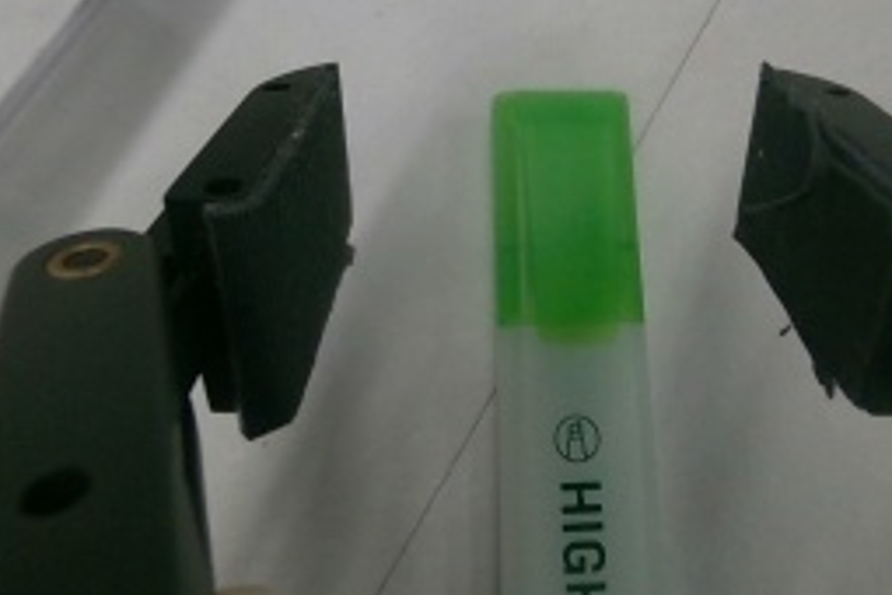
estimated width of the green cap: 2.2 centimeters.
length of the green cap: 4.0 centimeters.
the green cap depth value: 12.4 centimeters.
